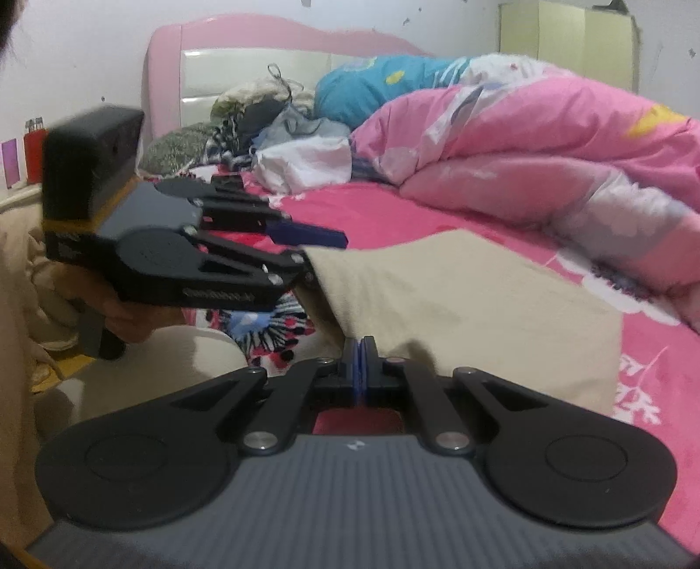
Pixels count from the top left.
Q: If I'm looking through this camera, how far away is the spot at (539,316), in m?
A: 0.245 metres
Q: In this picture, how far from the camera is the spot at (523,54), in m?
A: 1.757 metres
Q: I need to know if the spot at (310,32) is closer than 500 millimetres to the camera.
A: No
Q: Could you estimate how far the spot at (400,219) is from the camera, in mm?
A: 539 millimetres
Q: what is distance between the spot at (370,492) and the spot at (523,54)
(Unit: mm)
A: 2676 millimetres
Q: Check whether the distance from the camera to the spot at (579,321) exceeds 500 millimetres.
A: No
